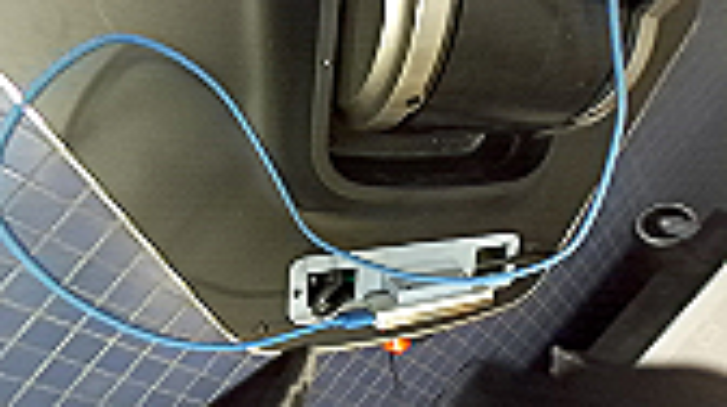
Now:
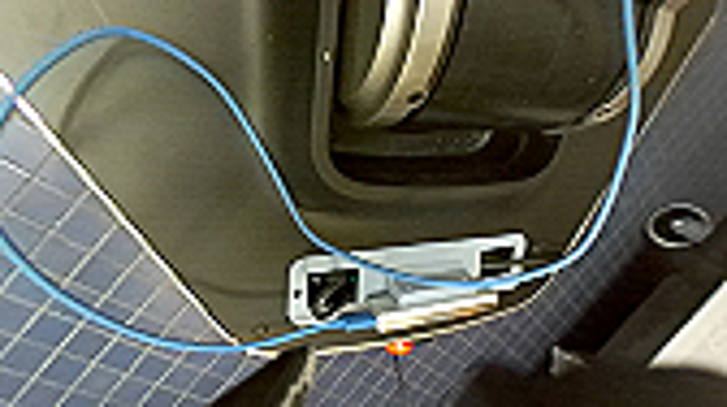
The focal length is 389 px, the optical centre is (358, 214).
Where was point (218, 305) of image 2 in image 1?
[218, 304]
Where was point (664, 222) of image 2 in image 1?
[651, 222]
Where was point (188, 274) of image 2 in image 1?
[188, 274]
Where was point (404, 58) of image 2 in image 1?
[404, 58]
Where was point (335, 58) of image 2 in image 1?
[335, 61]
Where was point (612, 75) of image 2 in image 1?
[599, 80]
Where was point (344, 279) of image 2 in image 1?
[341, 278]
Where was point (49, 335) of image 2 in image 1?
[45, 339]
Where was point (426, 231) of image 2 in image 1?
[421, 231]
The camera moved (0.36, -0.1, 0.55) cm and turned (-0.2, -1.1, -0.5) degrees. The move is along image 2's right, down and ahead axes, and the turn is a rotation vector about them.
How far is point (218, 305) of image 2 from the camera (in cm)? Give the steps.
Match in image 1: (218, 304)
Lens distortion: small
Without the rotation = (218, 304) rotated by (0.2, 1.1, 0.5) degrees = (226, 301)
Shift in x = 226 - 218 = 8 px, too small to triangulate
Estimated depth: about 24.5 cm
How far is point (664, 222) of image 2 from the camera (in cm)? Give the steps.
Match in image 1: (651, 222)
Lens distortion: small
Without the rotation = (651, 222) rotated by (0.2, 1.1, 0.5) degrees = (663, 223)
Shift in x = 663 - 664 = -1 px, too small to triangulate
Estimated depth: about 100.3 cm
